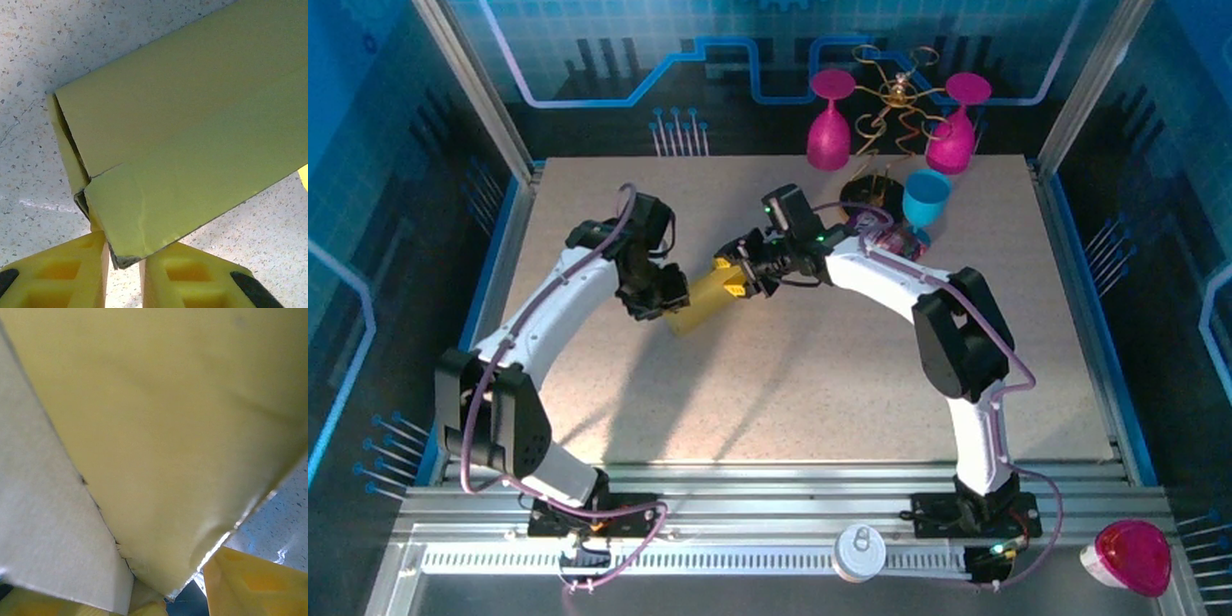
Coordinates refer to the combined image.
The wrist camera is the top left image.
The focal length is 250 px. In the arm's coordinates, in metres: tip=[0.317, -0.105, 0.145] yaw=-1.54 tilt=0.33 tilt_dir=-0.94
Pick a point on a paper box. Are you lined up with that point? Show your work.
Paper box: pixel (204, 128)
Going straight down, the gripper lands at: (82, 150)
Offset right in the picture ~ 0.028 m
Offset up in the picture ~ 0.042 m
Picture right, in the arm's axes = (cos(yaw), sin(yaw)) = (cos(-1.54), sin(-1.54)) = (0.031, -1.000)
Picture up, in the arm's axes = (-sin(yaw), cos(yaw)) = (1.000, 0.031)
Move = offset right * picture right + offset up * picture up = 0.028 * (0.031, -1.000) + 0.042 * (1.000, 0.031) = (0.043, -0.027) m
Target = tip + move = (0.317, -0.105) + (0.043, -0.027) = (0.360, -0.132) m
Length of the move = sqrt(0.043**2 + (-0.027)**2) = 0.051 m
Lined up (within 0.02 m)? 0.051 >= 0.02, so no
